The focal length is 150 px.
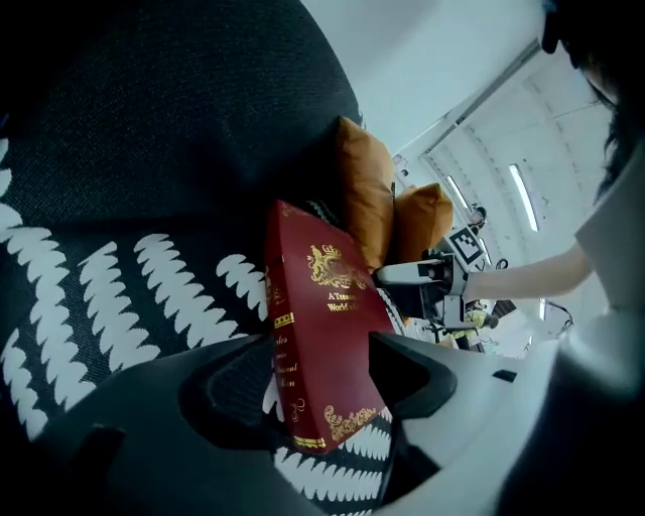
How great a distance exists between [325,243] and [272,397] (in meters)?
0.20

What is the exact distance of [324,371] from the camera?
12.0cm

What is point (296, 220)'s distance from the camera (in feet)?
0.69

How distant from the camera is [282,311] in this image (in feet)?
0.43

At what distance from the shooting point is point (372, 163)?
0.28 meters

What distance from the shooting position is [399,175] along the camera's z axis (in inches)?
46.09

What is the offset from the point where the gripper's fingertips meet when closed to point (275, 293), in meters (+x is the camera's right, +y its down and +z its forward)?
(-0.053, -0.023, 0.035)

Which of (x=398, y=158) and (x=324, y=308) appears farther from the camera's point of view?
(x=398, y=158)

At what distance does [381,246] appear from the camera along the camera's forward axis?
1.205 ft

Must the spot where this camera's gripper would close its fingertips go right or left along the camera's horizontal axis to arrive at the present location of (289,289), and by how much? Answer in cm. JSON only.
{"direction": "left", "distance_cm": 3.7}

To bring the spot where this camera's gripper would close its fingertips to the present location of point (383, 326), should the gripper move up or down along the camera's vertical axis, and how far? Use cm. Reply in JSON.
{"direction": "down", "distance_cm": 3.6}

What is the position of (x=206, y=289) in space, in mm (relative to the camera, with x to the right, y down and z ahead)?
(-111, 26, 126)

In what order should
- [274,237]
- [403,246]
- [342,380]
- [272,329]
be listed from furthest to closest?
1. [403,246]
2. [274,237]
3. [272,329]
4. [342,380]

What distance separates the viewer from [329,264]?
0.653 ft

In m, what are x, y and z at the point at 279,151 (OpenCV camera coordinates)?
(-0.060, -0.162, 0.189)

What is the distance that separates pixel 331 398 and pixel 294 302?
0.09 meters

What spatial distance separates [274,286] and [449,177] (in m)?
5.26

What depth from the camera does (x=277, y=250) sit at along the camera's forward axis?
0.17 meters

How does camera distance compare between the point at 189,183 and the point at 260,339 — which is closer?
the point at 260,339

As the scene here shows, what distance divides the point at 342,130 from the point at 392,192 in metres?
0.19

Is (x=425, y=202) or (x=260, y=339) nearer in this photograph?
(x=260, y=339)

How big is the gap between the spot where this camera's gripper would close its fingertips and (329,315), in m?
0.02

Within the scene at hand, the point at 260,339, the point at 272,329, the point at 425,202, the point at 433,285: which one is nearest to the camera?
the point at 260,339

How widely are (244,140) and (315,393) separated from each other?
0.828 feet

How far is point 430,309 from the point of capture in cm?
22.2

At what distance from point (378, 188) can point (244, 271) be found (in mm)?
314

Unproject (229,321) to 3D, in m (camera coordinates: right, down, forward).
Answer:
(-0.084, 0.055, 0.122)
